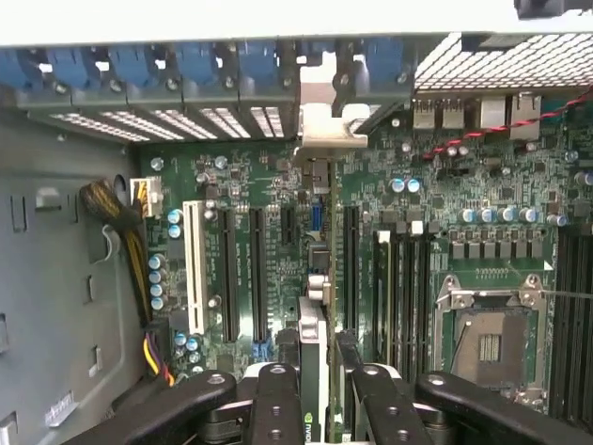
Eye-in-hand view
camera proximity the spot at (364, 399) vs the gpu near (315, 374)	the spot at (364, 399)
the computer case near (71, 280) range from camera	176 mm
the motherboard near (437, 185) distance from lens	242 mm
